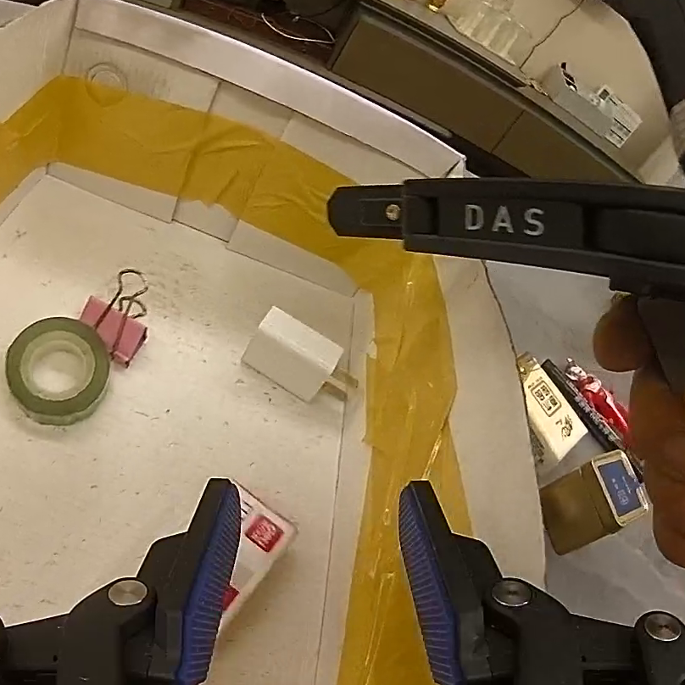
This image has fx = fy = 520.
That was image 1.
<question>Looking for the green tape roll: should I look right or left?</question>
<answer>Left</answer>
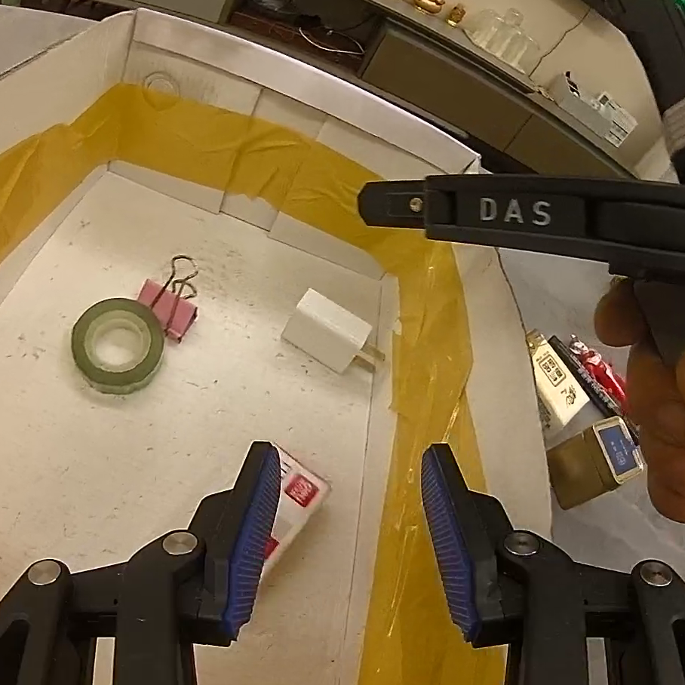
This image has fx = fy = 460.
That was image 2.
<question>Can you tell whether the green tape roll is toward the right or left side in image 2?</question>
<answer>Left</answer>
